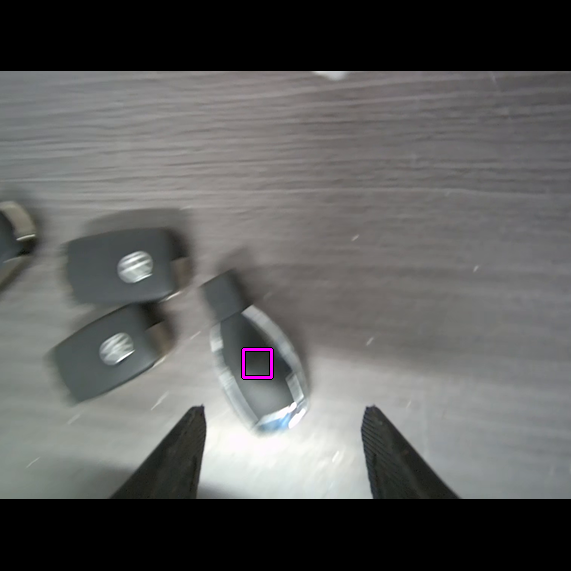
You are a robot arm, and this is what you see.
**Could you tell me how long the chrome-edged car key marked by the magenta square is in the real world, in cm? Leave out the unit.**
7.3

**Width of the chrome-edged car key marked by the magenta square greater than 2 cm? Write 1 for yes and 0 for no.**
1

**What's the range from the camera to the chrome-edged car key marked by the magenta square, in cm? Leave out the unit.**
11.5

